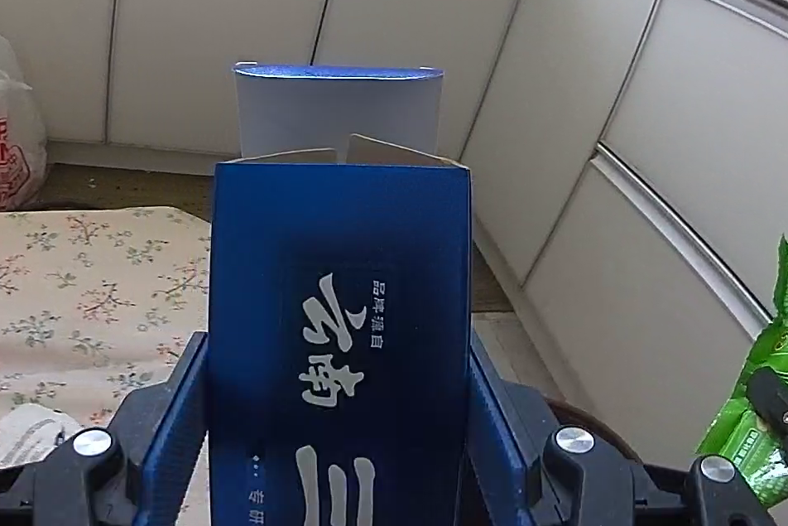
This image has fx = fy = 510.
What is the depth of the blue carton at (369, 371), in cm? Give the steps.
Actual size ≈ 5.5 cm
Endpoints: (208, 368), (467, 374)
Apparent size = sqrt((467 - 208)^2 + (374 - 368)^2) = 259 px
Distance from the camera = focal length * actual size / apparent size = 510 * 5.5 / 259 = 10.8 cm
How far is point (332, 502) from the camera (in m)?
0.097
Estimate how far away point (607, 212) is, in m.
0.729
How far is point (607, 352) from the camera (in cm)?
69.0
